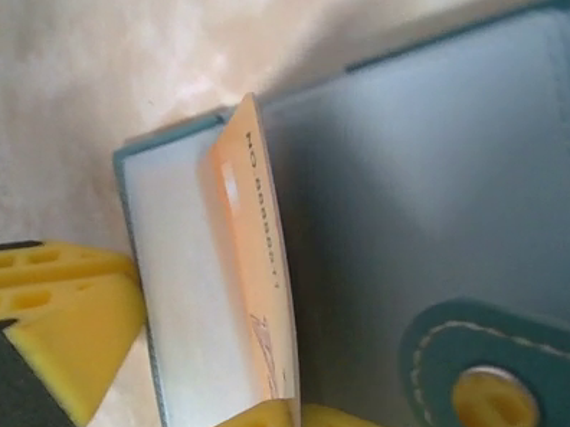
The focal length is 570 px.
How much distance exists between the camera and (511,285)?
7.2cm

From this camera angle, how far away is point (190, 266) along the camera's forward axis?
0.14 meters

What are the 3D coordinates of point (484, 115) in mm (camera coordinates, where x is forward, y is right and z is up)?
(71, 25, 12)

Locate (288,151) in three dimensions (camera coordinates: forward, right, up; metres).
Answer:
(0.109, 0.001, 0.012)

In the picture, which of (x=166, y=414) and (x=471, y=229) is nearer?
(x=471, y=229)

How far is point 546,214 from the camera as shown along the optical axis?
0.07 meters

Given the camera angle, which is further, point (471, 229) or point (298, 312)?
point (298, 312)

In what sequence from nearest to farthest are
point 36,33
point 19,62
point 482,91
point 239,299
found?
point 482,91 < point 239,299 < point 36,33 < point 19,62

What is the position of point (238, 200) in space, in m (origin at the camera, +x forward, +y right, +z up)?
(0.106, -0.009, 0.002)

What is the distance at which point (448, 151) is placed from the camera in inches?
3.04

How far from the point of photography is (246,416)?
3.33 inches

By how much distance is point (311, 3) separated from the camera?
0.10 m

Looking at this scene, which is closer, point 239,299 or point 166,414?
point 239,299

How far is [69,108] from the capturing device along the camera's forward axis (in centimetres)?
20.0

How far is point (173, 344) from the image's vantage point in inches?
6.36

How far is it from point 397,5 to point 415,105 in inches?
0.74

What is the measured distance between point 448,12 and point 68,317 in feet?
0.38

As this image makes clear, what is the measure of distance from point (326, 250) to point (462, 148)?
0.121ft

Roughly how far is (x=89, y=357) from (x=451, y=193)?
11.2 cm

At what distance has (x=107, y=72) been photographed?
17.2cm

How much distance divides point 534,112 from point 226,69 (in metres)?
0.08

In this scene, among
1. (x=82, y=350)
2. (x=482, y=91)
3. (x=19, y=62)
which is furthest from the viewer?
(x=19, y=62)

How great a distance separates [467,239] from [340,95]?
3.4 centimetres
